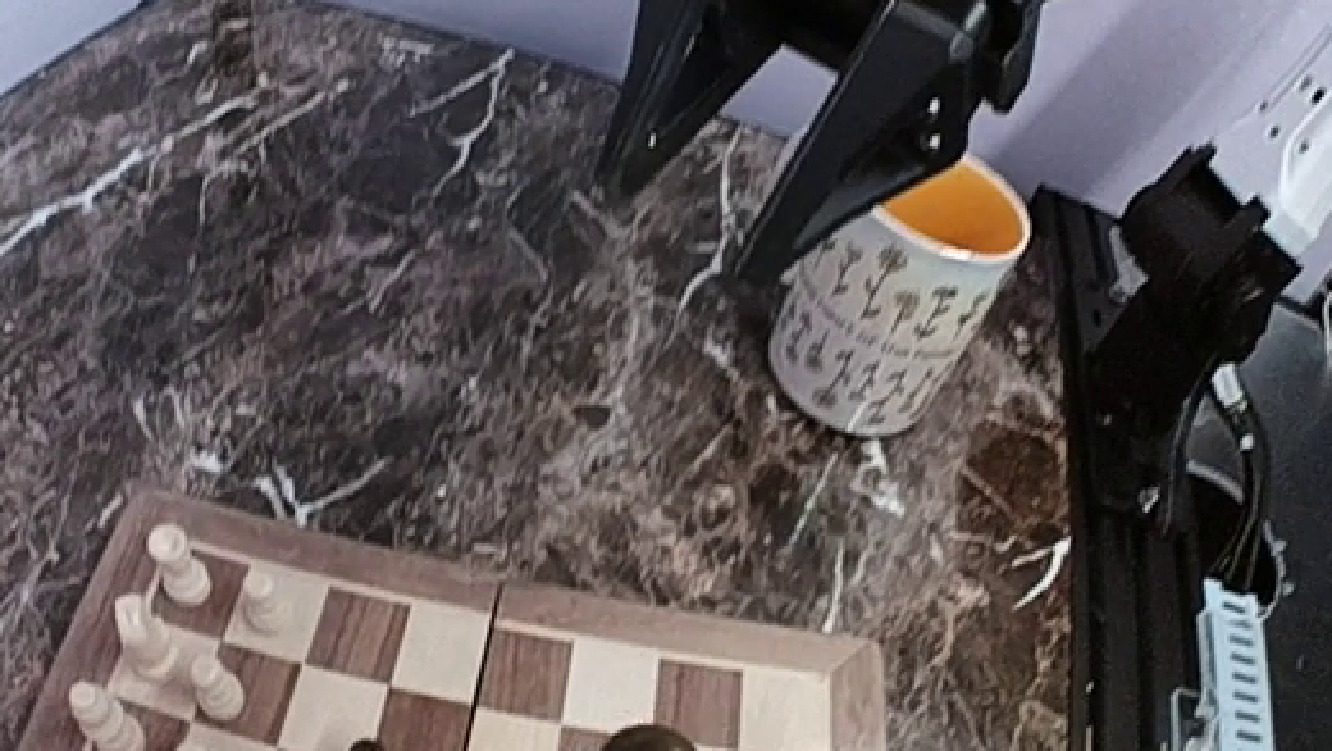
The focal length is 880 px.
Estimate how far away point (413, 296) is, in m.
0.424
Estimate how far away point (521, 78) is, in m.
0.587
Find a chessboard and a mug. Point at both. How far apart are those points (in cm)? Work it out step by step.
Chessboard: at (493, 688), depth ≈ 27.0 cm
Mug: at (892, 296), depth ≈ 34.7 cm
Gap in the image plane ≈ 20.1 cm
Depth gap = 34.7 - 27.0 = 7.7 cm
Distance = √(gap in the image plane² + depth gap²) = √(20.1² + 7.7²) = 21.5 cm
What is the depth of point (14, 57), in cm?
51.2
